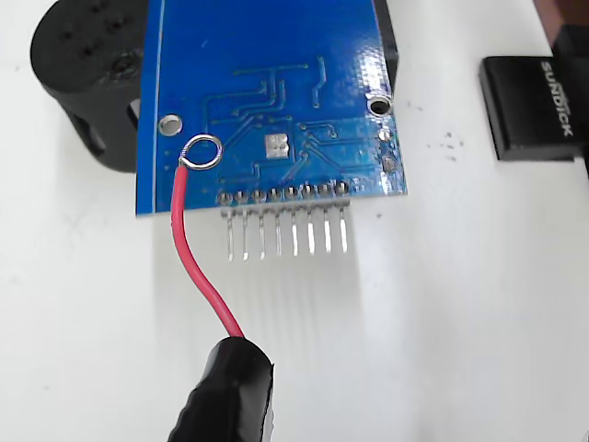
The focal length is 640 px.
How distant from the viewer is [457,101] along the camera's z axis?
0.991 ft

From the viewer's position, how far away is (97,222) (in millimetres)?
289

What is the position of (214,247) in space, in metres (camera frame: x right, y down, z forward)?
(-0.043, 0.011, 0.280)

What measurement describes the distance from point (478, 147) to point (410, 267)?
2.72 inches

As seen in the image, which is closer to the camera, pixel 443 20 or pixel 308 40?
pixel 308 40

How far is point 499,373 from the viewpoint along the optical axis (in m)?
0.26

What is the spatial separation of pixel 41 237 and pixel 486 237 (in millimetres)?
212

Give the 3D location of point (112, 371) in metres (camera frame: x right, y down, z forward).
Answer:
(-0.089, 0.066, 0.264)

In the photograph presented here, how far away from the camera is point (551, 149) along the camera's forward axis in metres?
0.28

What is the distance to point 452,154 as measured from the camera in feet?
0.96

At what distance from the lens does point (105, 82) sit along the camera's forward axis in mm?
229

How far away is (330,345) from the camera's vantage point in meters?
0.26

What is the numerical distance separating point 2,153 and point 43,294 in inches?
3.37

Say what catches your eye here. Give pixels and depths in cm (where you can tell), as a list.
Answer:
- ring terminal (202, 150)
- thick black sleeve (225, 392)
- white table (460, 304): 26.8 cm
- blue circuit board (266, 92)

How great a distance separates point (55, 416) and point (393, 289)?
0.17m

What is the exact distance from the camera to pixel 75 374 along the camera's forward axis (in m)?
0.26
